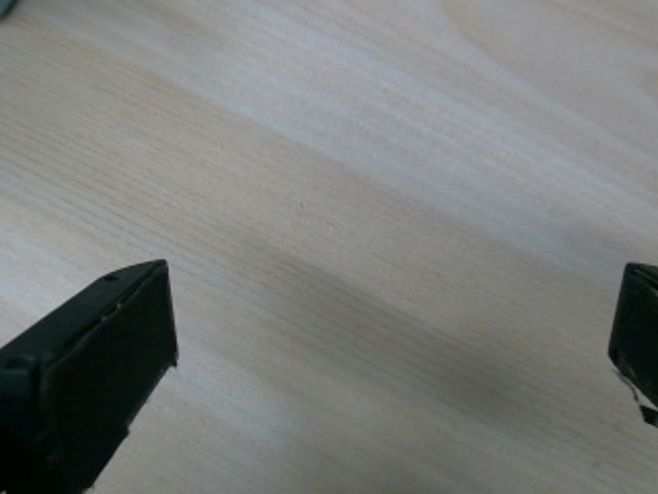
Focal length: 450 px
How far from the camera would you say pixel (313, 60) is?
~137 mm
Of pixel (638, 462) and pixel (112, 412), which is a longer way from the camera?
pixel (638, 462)
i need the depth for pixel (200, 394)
~128 mm
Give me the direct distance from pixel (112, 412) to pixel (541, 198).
~118 mm
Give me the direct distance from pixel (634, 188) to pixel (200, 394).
~139 mm
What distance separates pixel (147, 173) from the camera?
~137 mm
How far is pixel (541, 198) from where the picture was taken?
~127 mm
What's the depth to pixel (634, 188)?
~125 mm
